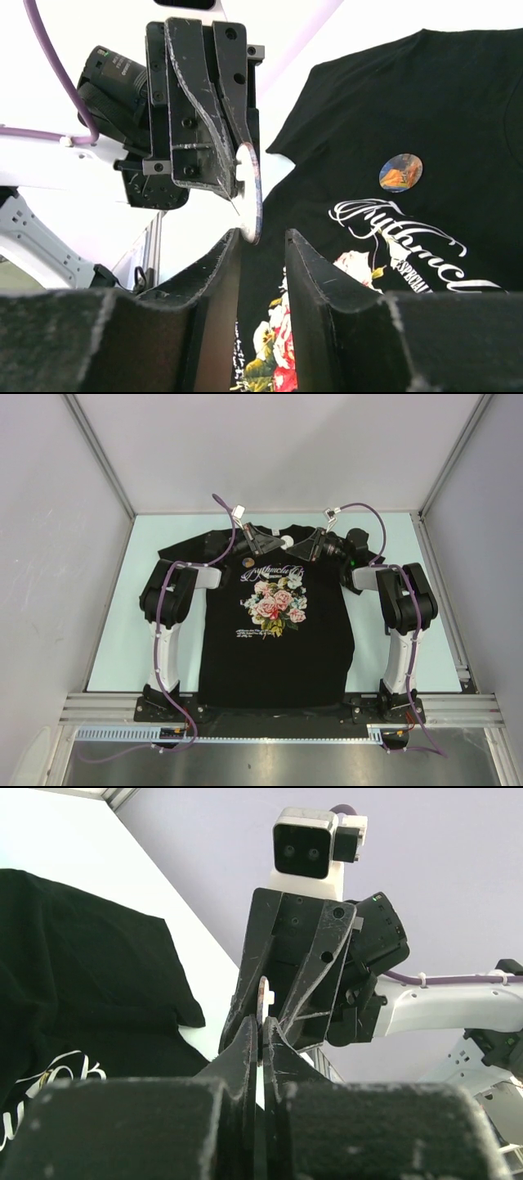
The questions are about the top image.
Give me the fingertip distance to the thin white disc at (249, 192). about 26 mm
